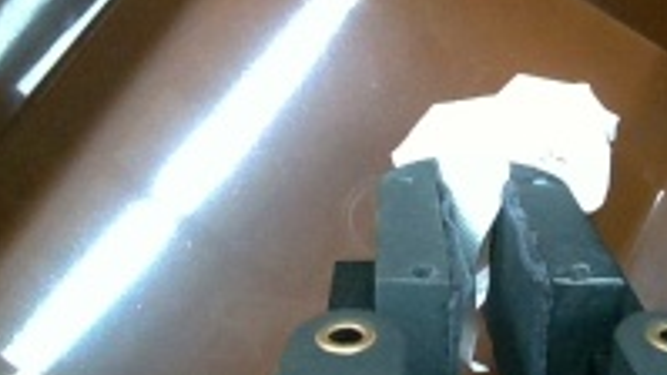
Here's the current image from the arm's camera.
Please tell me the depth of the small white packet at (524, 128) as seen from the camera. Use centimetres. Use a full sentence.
Measured from the camera, the small white packet at (524, 128) is 10.1 centimetres away.

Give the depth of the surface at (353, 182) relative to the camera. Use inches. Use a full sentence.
Along the camera's viewing axis, the surface at (353, 182) is 5.2 inches out.

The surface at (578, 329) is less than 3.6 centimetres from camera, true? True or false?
false

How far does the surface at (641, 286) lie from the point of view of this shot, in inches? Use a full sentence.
The range from the camera to the surface at (641, 286) is 5.1 inches.

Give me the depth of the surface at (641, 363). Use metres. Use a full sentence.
From where the picture was taken, the surface at (641, 363) is about 0.063 metres away.

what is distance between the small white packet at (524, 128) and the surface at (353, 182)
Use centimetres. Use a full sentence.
The estimated distance from the surface at (353, 182) to the small white packet at (524, 128) is 4.0 centimetres.

